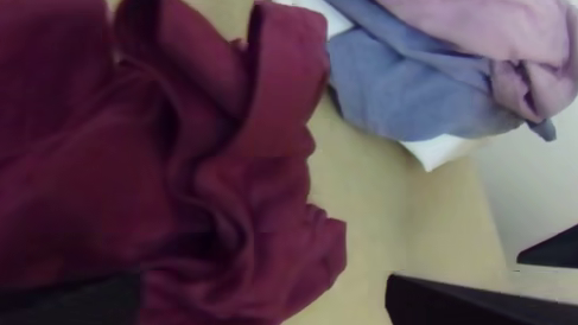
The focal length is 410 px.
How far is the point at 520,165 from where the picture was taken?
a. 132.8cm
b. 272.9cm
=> a. 132.8cm
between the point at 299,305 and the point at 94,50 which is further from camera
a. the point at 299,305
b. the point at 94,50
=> a. the point at 299,305
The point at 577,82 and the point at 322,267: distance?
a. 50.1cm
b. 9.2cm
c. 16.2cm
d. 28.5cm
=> d. 28.5cm
